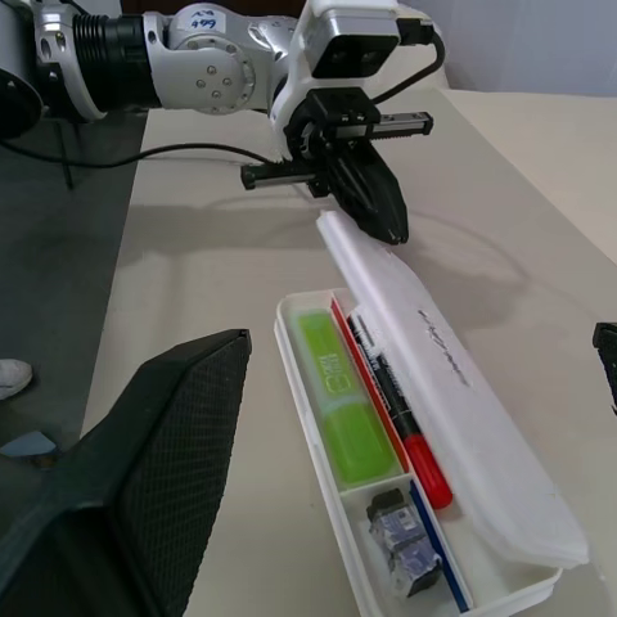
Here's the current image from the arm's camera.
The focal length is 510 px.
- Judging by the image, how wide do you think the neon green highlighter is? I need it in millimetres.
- 25 mm
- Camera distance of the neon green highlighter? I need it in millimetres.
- 243 mm
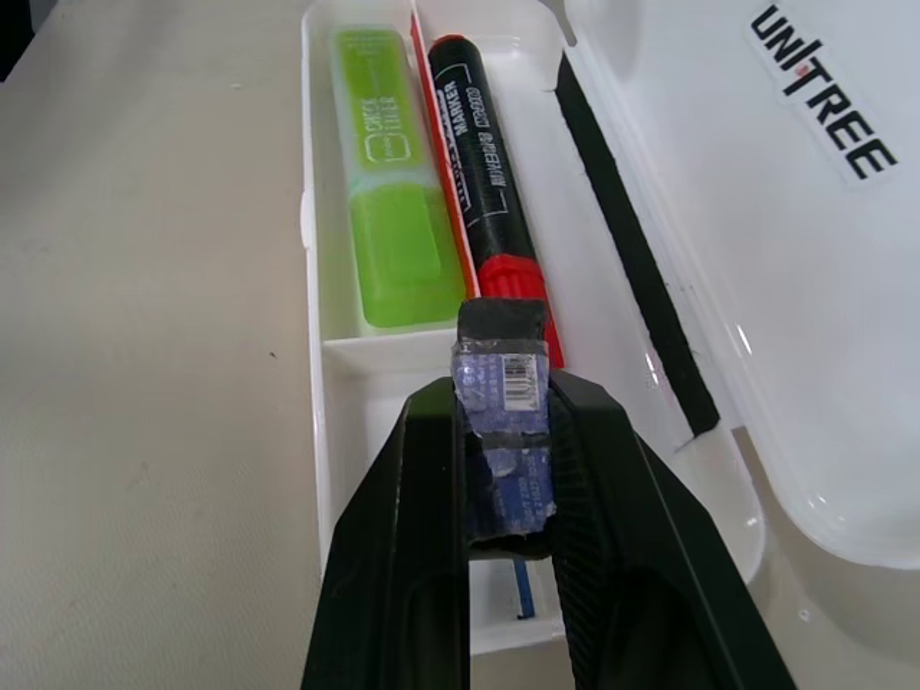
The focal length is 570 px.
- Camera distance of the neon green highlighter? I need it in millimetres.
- 139 mm
